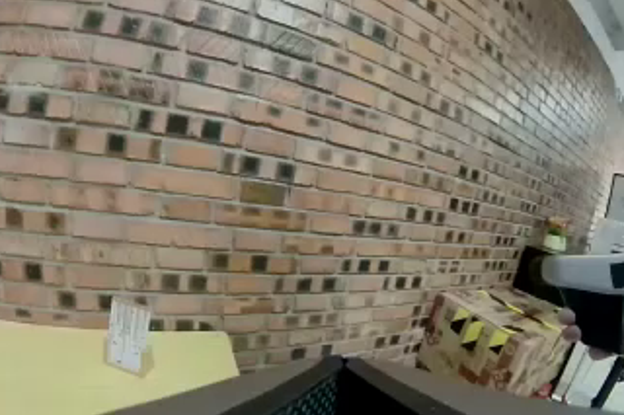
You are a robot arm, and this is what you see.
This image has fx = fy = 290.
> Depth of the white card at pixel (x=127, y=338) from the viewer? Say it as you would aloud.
fifty centimetres
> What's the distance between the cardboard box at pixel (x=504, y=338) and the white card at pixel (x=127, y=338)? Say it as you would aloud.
one hundred two centimetres
